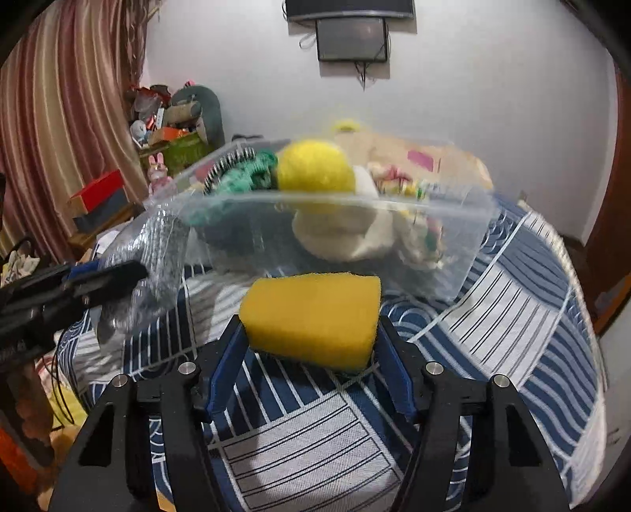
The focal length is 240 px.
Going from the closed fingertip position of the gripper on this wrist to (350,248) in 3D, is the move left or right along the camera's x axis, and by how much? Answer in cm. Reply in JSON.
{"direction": "right", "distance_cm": 2.4}

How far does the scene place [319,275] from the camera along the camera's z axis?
4.81 inches

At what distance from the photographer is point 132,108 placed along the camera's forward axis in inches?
49.76

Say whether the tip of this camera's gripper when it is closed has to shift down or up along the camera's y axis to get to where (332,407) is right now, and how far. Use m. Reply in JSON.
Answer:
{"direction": "down", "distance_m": 0.038}

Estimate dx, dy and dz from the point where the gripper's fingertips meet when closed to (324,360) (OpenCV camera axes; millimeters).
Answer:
(6, 9, -24)

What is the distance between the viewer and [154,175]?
2.850 ft

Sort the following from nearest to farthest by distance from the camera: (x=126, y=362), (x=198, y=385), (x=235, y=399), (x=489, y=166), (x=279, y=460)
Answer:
1. (x=198, y=385)
2. (x=279, y=460)
3. (x=235, y=399)
4. (x=126, y=362)
5. (x=489, y=166)

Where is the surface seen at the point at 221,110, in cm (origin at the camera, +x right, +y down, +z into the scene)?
(-63.0, -109.7, 144.4)

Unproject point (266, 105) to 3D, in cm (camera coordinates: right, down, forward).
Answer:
(-27.5, -103.4, 136.1)

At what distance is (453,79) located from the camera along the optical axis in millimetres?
906

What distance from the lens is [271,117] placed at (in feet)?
4.634

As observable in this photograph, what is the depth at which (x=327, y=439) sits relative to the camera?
0.095 meters

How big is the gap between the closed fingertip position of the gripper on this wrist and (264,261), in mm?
70

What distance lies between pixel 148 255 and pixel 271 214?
0.076 m

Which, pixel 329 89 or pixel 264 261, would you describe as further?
pixel 329 89

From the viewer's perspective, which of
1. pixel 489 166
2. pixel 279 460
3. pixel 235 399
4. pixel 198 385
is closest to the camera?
pixel 198 385

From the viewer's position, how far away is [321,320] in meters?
0.103

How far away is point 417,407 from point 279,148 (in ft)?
0.940

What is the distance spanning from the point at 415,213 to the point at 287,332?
0.273 ft

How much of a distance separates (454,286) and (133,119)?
220.9 centimetres

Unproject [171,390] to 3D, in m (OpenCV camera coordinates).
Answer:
(-0.044, 0.042, 0.062)

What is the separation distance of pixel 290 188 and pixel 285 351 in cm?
8.6

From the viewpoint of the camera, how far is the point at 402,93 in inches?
42.69

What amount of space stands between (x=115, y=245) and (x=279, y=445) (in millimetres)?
145

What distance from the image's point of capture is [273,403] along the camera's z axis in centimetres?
11.5

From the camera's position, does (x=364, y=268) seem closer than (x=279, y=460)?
No

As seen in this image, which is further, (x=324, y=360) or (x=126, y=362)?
(x=126, y=362)
